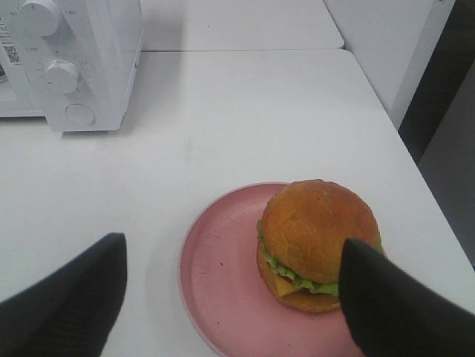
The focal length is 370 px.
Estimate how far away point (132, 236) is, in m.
0.414
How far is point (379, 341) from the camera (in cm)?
9.5
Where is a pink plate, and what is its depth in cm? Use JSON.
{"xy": [222, 282], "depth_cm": 36.9}
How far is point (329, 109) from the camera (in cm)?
57.7
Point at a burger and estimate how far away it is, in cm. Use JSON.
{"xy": [315, 239], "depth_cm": 30.1}
